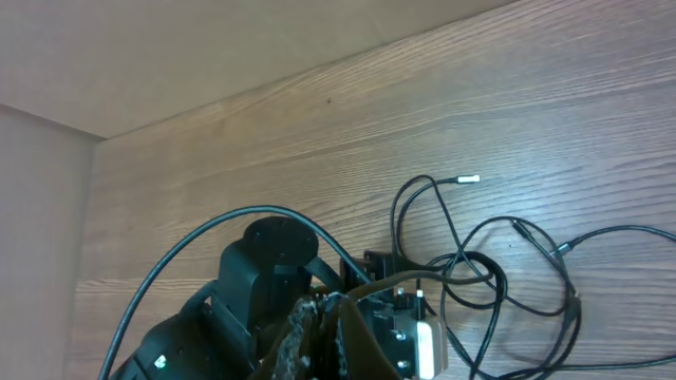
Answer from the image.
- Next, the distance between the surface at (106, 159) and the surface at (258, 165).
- 21.3 inches.
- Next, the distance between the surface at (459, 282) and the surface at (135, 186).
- 30.3 inches.
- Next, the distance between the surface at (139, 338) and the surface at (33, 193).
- 18.1 inches.
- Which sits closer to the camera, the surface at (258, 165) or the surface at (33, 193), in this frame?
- The surface at (258, 165).
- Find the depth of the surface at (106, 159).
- 36.3 inches.
